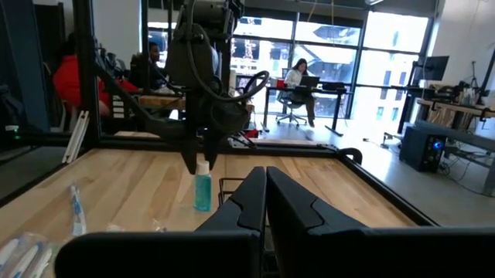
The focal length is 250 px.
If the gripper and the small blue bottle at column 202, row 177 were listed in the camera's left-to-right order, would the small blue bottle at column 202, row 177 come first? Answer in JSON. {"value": "yes"}
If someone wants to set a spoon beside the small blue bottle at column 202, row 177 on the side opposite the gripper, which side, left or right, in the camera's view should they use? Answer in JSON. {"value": "left"}
